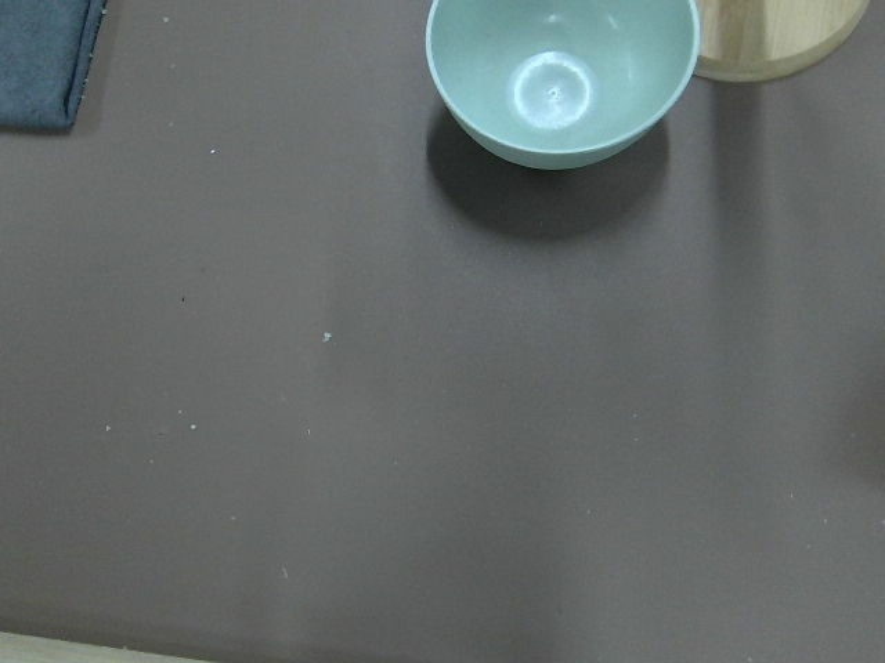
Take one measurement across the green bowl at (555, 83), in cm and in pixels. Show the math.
Physical span ≈ 12.1 cm
Edge pixels: (436, 84), (686, 84)
Span in the image = 686 - 436 = 250 px
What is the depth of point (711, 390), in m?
0.329
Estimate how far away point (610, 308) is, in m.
0.344
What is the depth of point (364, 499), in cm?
33.5
